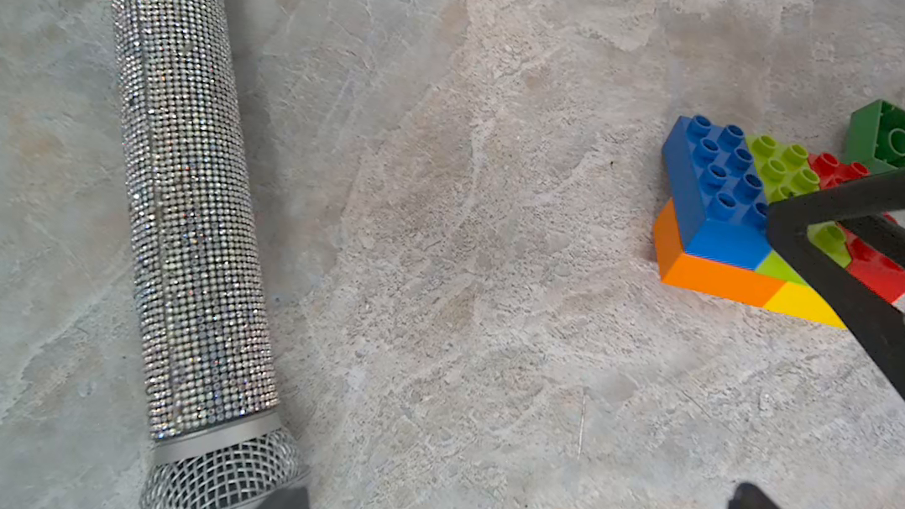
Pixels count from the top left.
Prompt: With the microphone held fixed, is a leftward move what the gripper needs to line up with it?
1. No 2. Yes
Response: 2

Prompt: moving the gripper 4 cm forward: do the fingertips end up past the microphone?
1. Yes 2. No
Response: 2

